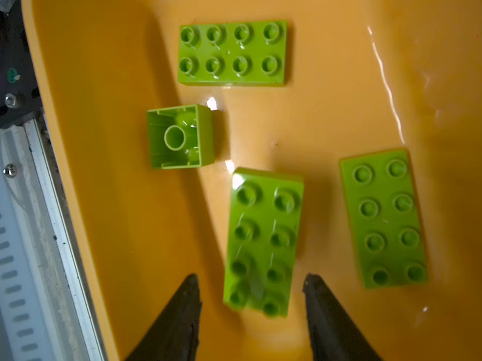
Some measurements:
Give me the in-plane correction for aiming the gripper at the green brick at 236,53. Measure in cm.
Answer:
Just 0.6cm to the left and 7.0cm up.
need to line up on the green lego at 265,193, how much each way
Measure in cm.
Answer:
Slide 0.9cm to the right and 1.7cm up.
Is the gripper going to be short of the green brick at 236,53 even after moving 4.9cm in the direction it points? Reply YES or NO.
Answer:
YES
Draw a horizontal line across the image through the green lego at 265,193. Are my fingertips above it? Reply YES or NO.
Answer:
NO.
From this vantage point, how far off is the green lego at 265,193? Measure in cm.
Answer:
About 11.7cm from the camera.
